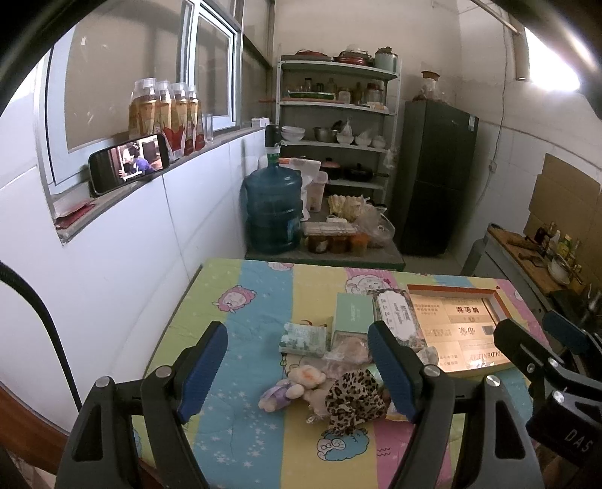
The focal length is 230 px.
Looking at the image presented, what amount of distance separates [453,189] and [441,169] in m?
0.23

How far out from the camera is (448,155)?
1.48 meters

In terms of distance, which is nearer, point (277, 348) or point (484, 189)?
point (277, 348)

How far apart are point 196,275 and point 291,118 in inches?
74.68

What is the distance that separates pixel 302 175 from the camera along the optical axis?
1306mm

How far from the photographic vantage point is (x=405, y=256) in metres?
2.06

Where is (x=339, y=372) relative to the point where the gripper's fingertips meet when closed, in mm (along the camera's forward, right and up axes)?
(183, 60, -128)

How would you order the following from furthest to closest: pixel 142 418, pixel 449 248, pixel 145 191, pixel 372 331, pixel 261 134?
pixel 449 248, pixel 261 134, pixel 145 191, pixel 142 418, pixel 372 331

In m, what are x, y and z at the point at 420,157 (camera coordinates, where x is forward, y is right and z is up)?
(1.548, 0.990, 0.856)

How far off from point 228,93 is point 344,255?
1003 millimetres

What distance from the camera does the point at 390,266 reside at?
109.4 cm

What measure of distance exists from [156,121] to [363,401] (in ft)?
1.79

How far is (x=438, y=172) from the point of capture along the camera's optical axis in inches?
62.53

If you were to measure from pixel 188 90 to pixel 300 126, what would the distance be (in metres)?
1.76

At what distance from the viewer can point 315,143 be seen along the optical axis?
1.74 metres

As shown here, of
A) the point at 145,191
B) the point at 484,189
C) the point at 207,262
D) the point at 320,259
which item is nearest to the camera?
the point at 145,191

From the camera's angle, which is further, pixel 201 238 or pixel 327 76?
pixel 327 76

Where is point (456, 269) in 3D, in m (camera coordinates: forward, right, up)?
(1.901, 1.558, -0.064)

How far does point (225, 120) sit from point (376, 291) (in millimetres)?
978

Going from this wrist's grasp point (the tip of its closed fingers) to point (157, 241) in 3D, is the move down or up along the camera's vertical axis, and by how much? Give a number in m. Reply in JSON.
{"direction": "up", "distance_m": 0.076}

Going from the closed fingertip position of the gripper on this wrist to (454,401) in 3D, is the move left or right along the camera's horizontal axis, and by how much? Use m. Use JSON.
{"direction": "right", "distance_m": 0.053}

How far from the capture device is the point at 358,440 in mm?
247

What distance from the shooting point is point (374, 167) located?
79.29 inches

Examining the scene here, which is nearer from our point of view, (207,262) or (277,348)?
(277,348)

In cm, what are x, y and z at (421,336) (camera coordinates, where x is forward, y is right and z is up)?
(33.3, 20.4, -12.2)

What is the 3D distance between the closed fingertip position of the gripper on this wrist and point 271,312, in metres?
0.33

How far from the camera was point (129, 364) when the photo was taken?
0.28 m
